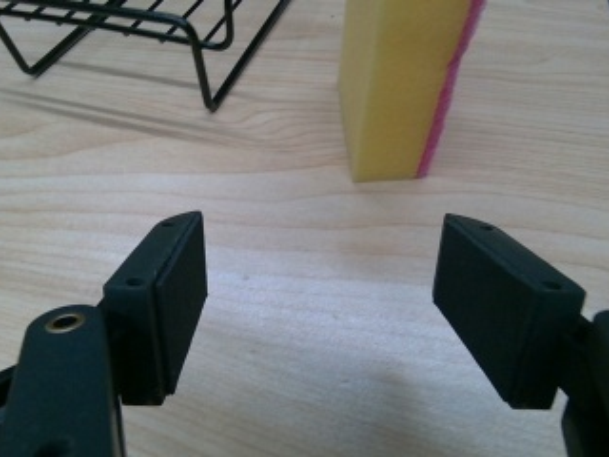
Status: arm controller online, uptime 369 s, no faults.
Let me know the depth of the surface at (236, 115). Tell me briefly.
About 0.193 m.

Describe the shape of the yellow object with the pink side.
A rectangular block

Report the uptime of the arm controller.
369 s

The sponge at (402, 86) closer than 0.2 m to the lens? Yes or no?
yes

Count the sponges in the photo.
One sponge

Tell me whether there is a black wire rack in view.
Yes, part of a black wire rack is in view.

